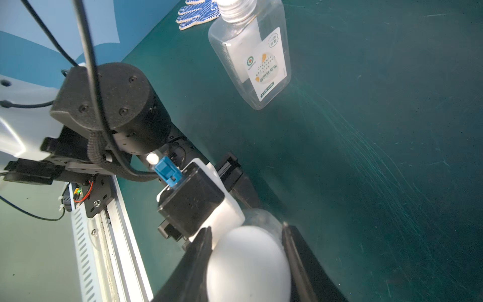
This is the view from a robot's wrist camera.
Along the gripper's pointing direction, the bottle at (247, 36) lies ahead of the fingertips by 15.6 centimeters.
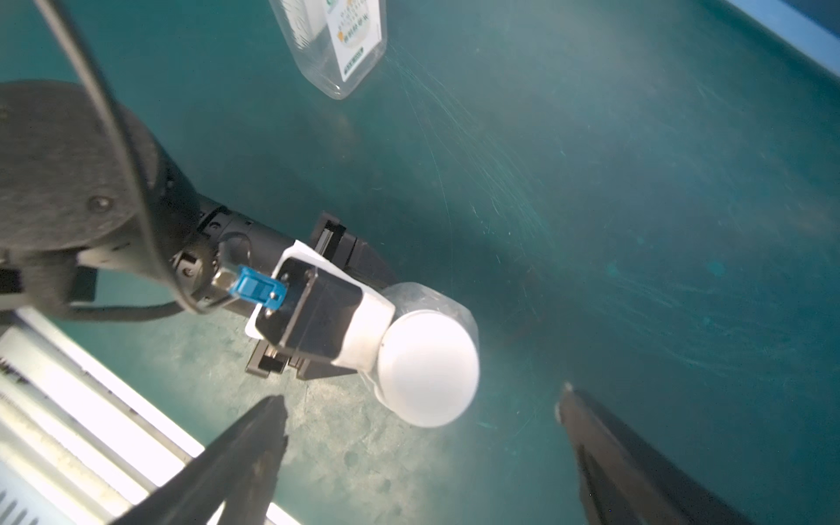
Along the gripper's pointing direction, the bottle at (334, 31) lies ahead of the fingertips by 23.1 centimeters.
